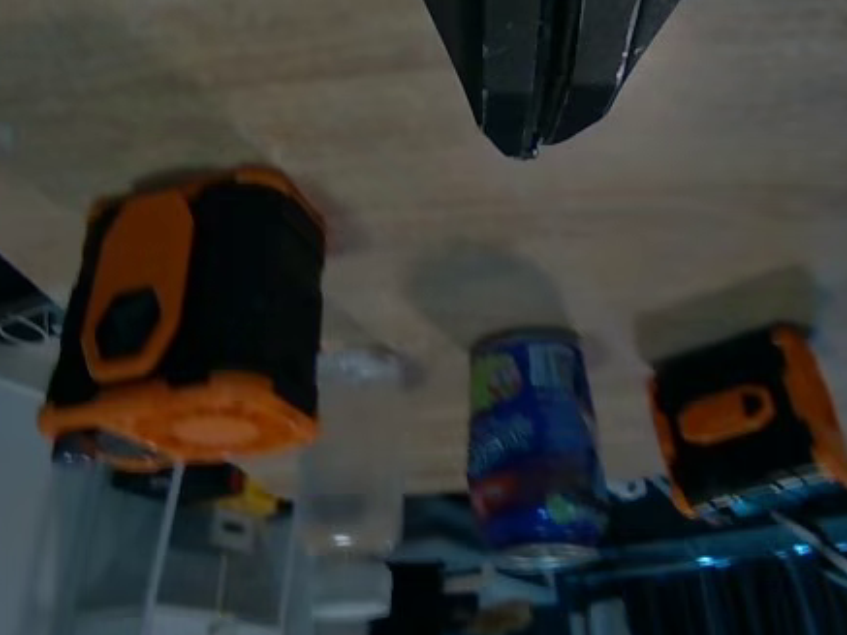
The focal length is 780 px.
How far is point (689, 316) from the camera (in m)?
0.38
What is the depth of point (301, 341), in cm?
25.5
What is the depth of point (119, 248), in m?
0.25
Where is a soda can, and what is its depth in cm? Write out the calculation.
Pixel: (533, 461)
Edges: (468, 460), (595, 441)
Size in the image = √((595 − 468)² + (460 − 441)²) = 128 px
True size ≈ 6.0 cm
Depth = focal length × true size / size in the image = 780 × 6.0 / 128 = 36.6 cm
